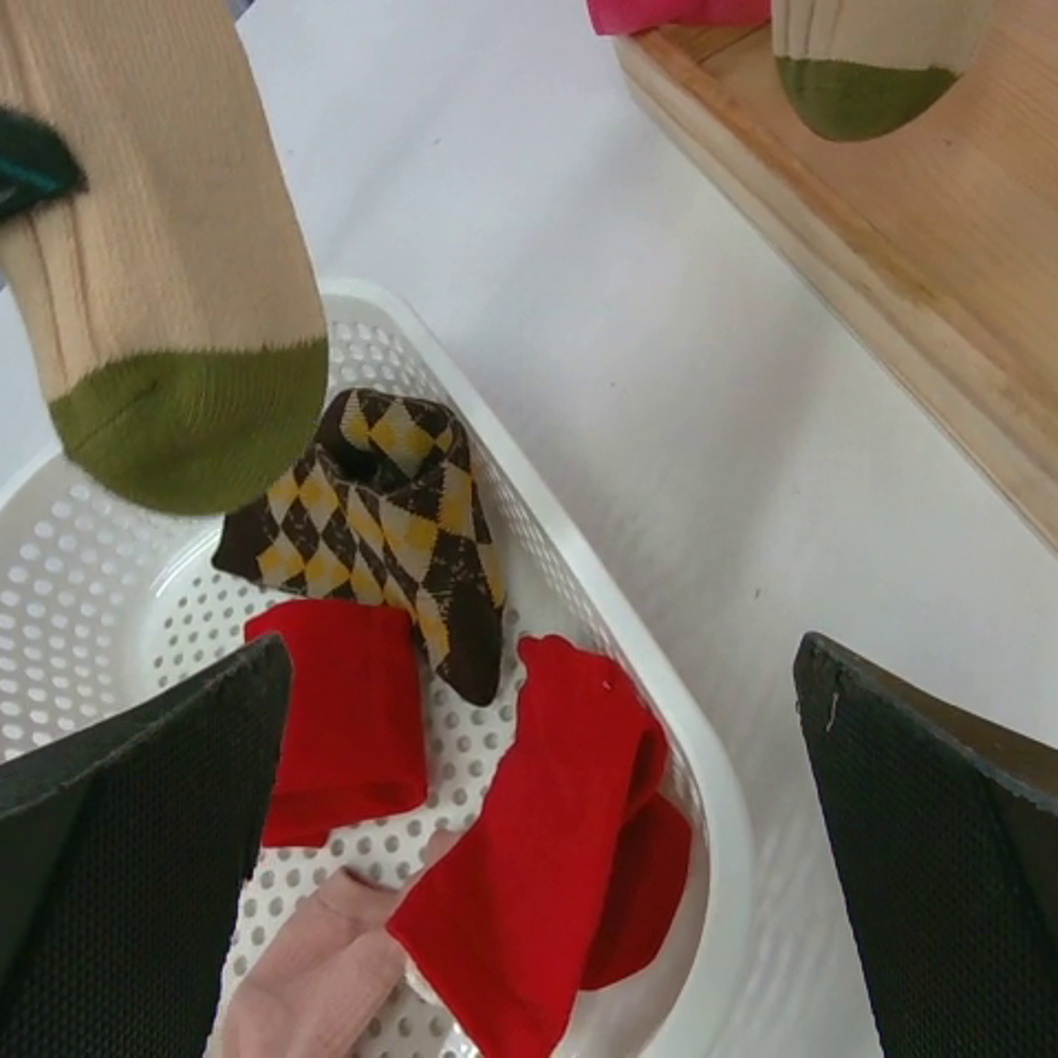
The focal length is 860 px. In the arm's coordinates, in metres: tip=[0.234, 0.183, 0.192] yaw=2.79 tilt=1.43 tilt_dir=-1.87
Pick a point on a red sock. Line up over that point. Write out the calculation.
Red sock: pixel (355, 739)
Where the gripper would land: (692, 819)
Gap right in the image ≈ -0.121 m
Gap up in the image ≈ 0.041 m
Image right, in the arm's axes = (cos(yaw), sin(yaw)) = (cos(2.79), sin(2.79)) = (-0.939, 0.344)
Image up, in the arm's axes = (-sin(yaw), cos(yaw)) = (-0.344, -0.939)
Move = gap right * image right + gap up * image up = -0.121 * (-0.939, 0.344) + 0.041 * (-0.344, -0.939) = (0.100, -0.080) m
New position = tip + move = (0.234, 0.183) + (0.100, -0.080) = (0.334, 0.103) m
Length of the move = sqrt(0.100^2 + (-0.080)^2) = 0.128 m
Lined up before moving (within 0.02 m)? 0.128 >= 0.02, so no
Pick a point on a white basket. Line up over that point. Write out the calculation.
White basket: pixel (91, 600)
Where the gripper would land: (692, 819)
Gap right in the image ≈ -0.289 m
Gap up in the image ≈ 0.134 m
Image right, in the arm's axes = (cos(yaw), sin(yaw)) = (cos(2.79), sin(2.79)) = (-0.939, 0.344)
Image up, in the arm's axes = (-sin(yaw), cos(yaw)) = (-0.344, -0.939)
Move = gap right * image right + gap up * image up = -0.289 * (-0.939, 0.344) + 0.134 * (-0.344, -0.939) = (0.225, -0.225) m
New position = tip + move = (0.234, 0.183) + (0.225, -0.225) = (0.459, -0.042) m
Length of the move = sqrt(0.225^2 + (-0.225)^2) = 0.318 m
Lined up before moving (within 0.02 m)? 0.318 >= 0.02, so no
